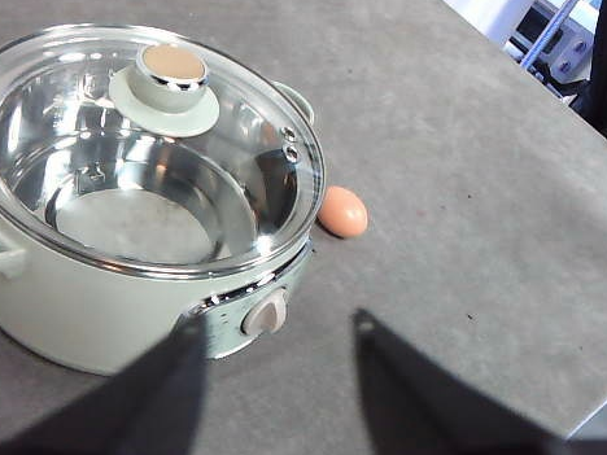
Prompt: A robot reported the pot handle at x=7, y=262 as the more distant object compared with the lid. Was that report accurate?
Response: No

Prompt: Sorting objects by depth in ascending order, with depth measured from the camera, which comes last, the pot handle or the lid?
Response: The lid

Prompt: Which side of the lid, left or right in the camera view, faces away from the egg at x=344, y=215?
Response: Left

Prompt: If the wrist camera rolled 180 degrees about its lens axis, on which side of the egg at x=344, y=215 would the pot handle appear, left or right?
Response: Right

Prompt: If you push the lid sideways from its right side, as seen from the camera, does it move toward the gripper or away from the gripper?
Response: Away from the gripper

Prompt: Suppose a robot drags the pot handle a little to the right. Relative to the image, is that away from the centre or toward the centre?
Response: Toward the centre

